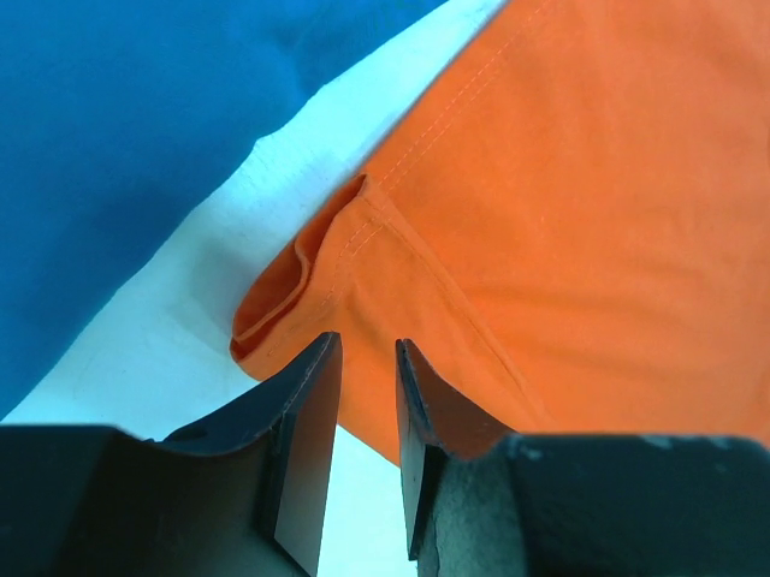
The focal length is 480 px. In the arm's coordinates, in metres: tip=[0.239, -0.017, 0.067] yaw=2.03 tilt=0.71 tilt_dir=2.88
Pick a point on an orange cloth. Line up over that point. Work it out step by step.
Orange cloth: at (557, 225)
Where the gripper would land: (318, 303)
Gap right in the picture ≈ 0.140 m
Gap up in the picture ≈ 0.013 m
Picture right, in the arm's axes = (cos(yaw), sin(yaw)) = (cos(2.03), sin(2.03)) = (-0.443, 0.896)
Picture up, in the arm's axes = (-sin(yaw), cos(yaw)) = (-0.896, -0.443)
Move = gap right × picture right + gap up × picture up = 0.140 × (-0.443, 0.896) + 0.013 × (-0.896, -0.443) = (-0.074, 0.120) m
Goal = tip + move = (0.239, -0.017) + (-0.074, 0.120) = (0.165, 0.103) m
Distance to move = √((-0.074)² + 0.120²) = 0.141 m
Lined up already (within 0.02 m)? 0.141 ≥ 0.02, so no
